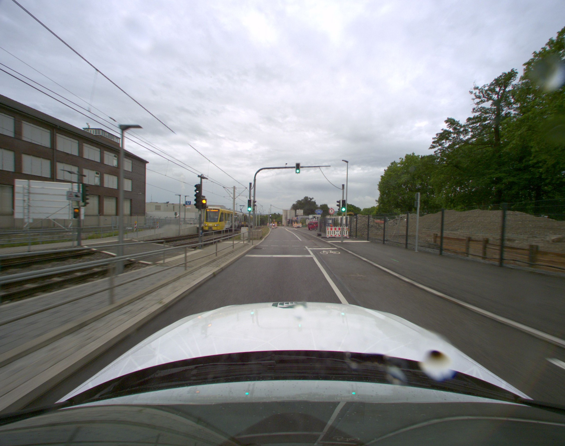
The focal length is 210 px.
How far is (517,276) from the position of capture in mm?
5615

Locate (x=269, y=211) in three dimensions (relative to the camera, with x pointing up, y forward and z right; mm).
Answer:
(3877, 78205, -6454)

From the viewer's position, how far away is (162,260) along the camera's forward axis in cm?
878

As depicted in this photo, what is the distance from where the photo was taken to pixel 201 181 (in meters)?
12.3

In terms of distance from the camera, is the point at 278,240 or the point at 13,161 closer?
the point at 278,240

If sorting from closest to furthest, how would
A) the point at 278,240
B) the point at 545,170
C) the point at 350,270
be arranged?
the point at 350,270
the point at 278,240
the point at 545,170

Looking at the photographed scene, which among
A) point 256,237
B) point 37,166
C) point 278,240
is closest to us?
point 278,240

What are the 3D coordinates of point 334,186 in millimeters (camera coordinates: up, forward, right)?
(2817, 16939, 3887)

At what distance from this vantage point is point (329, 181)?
18.2m

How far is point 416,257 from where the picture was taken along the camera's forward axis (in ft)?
28.5

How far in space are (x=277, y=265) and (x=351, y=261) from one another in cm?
290

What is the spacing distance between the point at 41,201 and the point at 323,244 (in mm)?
22711

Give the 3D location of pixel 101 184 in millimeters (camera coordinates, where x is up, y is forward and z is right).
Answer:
(6965, 40121, -35096)

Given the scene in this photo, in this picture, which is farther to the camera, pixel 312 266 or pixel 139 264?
pixel 139 264

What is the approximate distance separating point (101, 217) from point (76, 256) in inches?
1560

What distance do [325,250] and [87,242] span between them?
52.4ft

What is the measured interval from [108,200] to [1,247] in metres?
37.5

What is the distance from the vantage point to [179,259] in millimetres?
8898

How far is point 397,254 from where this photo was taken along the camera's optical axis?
962 cm

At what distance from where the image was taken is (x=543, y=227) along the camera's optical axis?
19.3 meters

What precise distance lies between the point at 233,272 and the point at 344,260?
4434 millimetres

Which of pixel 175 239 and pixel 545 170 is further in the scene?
pixel 545 170

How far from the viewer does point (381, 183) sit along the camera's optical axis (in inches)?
2953
